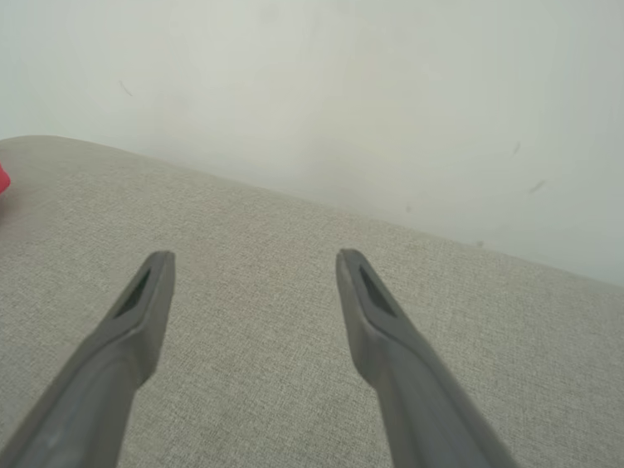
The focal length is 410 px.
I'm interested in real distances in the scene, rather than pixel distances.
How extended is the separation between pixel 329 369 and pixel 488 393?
8.4 cm

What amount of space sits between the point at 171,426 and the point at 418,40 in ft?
1.275

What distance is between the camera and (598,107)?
14.87 inches

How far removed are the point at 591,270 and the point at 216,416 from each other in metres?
0.435

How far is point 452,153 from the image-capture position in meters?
0.449

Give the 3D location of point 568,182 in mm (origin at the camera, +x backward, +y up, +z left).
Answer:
(-423, 51, -251)

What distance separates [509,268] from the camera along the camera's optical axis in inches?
12.78

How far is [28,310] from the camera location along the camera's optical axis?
0.235 m

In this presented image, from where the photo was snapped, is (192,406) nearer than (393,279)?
Yes

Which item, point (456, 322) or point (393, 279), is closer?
point (456, 322)

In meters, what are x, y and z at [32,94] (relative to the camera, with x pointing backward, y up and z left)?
(-0.656, 0.247, 0.492)

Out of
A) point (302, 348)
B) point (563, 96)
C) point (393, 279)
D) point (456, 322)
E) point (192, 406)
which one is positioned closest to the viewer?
point (192, 406)

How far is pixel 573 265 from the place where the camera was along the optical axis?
1.531ft

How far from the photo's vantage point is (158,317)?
0.298ft

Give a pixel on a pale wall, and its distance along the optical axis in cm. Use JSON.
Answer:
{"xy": [320, 46], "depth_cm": 43.6}

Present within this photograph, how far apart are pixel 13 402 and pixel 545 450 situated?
0.858ft

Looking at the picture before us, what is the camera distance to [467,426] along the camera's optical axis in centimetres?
6.4

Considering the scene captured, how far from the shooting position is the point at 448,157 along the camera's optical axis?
45.3 centimetres
